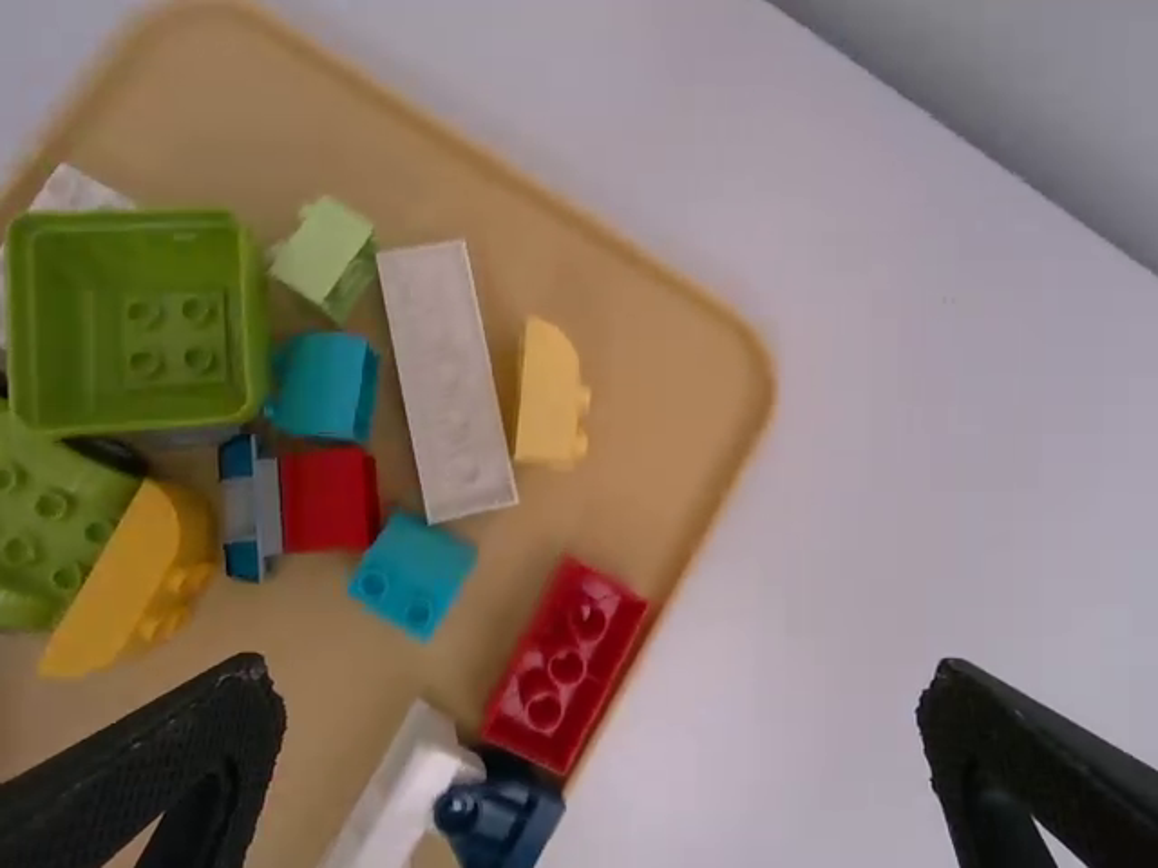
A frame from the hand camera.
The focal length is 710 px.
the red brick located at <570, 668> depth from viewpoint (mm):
237
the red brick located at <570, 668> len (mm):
66
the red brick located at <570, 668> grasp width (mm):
36
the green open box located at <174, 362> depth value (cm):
22.6
